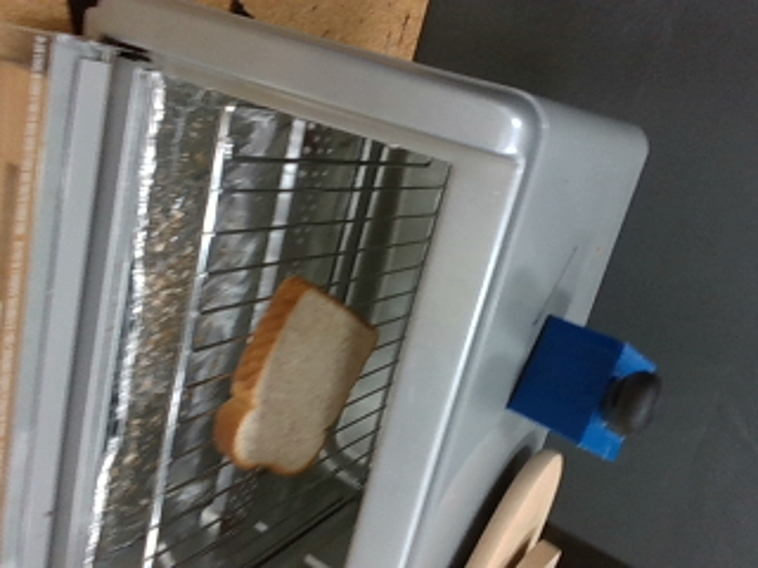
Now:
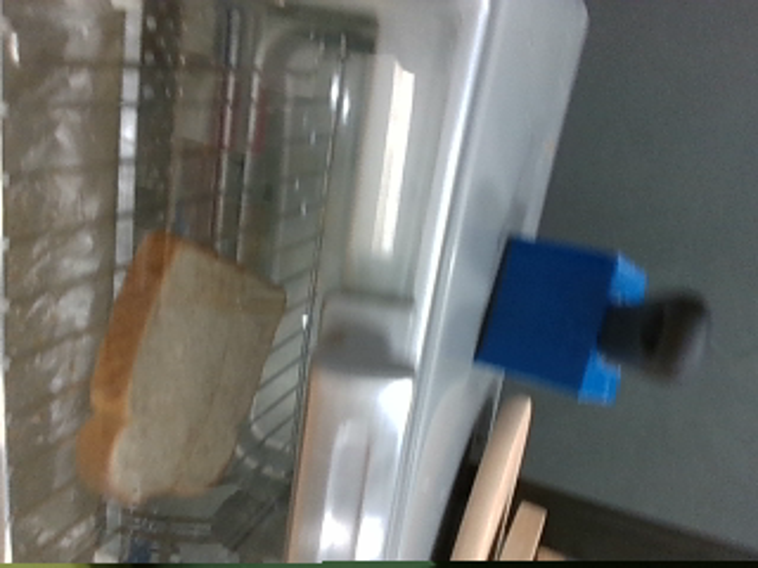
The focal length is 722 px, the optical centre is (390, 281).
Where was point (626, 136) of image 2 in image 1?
[694, 243]
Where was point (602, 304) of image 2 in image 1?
[607, 377]
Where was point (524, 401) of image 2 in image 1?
[554, 450]
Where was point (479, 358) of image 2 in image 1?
[511, 406]
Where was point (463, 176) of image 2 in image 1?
[498, 273]
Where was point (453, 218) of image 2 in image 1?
[488, 301]
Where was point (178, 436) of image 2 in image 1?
[284, 426]
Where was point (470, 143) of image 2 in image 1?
[505, 253]
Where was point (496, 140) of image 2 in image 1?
[531, 250]
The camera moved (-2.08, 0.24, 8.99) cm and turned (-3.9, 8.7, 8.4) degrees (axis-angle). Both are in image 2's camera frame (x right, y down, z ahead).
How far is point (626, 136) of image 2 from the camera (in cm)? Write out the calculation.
In image 1: (694, 243)
Lens distortion: small
Without the rotation = (694, 243) rotated by (3.9, -8.7, -8.4) degrees = (562, 162)
Parallax in x = 562 - 626 = -64 px
Pixels from centre = 562 - 390 = 172 px
Depth = (focal length * move right - pixels from centre * move ahead) / parallax = (722 * (-2.08) - 172 * 8.99) / (-64) = (-1501.76 - 1546.28) / (-64) = -3048.04 / (-64) = 47.6 cm
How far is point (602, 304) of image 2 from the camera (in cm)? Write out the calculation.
In image 1: (607, 377)
Lens distortion: small
Without the rotation = (607, 377) rotated by (3.9, -8.7, -8.4) degrees = (499, 302)
Parallax in x = 499 - 602 = -103 px
Pixels from centre = 499 - 390 = 109 px
Depth = (focal length * move right - pixels from centre * move ahead) / parallax = (722 * (-2.08) - 109 * 8.99) / (-103) = (-1501.76 - 979.91) / (-103) = -2481.67 / (-103) = 24.1 cm
